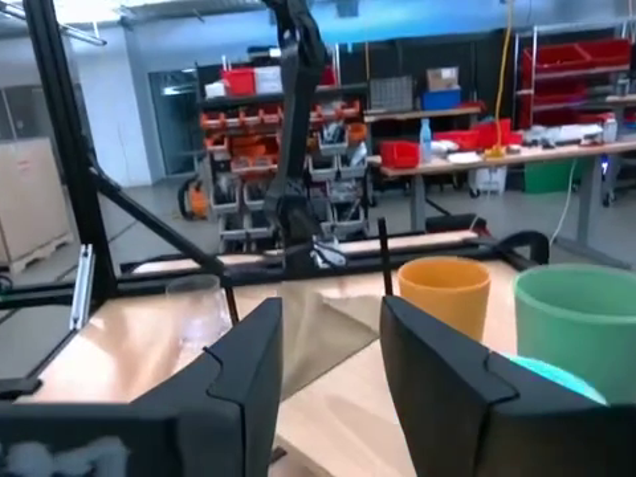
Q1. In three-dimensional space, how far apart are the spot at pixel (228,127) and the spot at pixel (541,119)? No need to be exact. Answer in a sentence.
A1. The estimated distance from the spot at pixel (541,119) to the spot at pixel (228,127) is 3.0 m.

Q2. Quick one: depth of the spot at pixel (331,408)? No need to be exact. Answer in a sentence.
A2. The distance from the camera to the spot at pixel (331,408) comes out to 0.4 m.

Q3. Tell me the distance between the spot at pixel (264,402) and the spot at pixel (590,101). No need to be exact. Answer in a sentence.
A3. A string stretched from the spot at pixel (264,402) to the spot at pixel (590,101) would measure 4.5 m.

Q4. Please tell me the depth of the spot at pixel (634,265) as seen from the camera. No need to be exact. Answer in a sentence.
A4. The spot at pixel (634,265) is at a depth of 2.6 m.

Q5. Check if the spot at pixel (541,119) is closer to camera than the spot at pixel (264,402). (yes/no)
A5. no

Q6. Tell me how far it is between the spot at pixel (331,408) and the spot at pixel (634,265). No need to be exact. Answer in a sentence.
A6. The 3D distance between the spot at pixel (331,408) and the spot at pixel (634,265) comes to 2.8 m.

